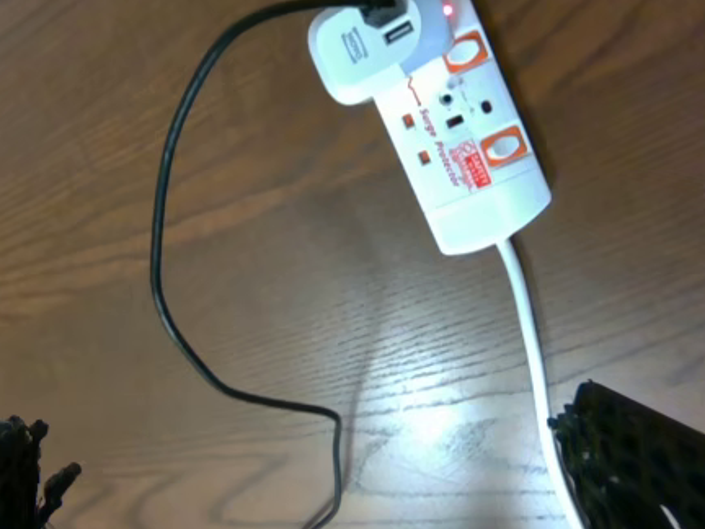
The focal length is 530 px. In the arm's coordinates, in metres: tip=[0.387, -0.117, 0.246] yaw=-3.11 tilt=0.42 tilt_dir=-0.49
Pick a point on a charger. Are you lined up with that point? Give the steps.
Charger: at (374, 43)
Where the gripper would land: (430, 231)
Gap right in the picture ≈ -0.028 m
Gap up in the picture ≈ 0.098 m
Picture right, in the arm's axes = (cos(yaw), sin(yaw)) = (cos(-3.11), sin(-3.11)) = (-1.000, -0.032)
Picture up, in the arm's axes = (-sin(yaw), cos(yaw)) = (0.032, -1.000)
Move = gap right × picture right + gap up × picture up = -0.028 × (-1.000, -0.032) + 0.098 × (0.032, -1.000) = (0.031, -0.097) m
New position = tip + move = (0.387, -0.117) + (0.031, -0.097) = (0.418, -0.214) m
Distance to move = √(0.031² + (-0.097)²) = 0.102 m
Lined up (within 0.02 m)? 0.102 ≥ 0.02, so no
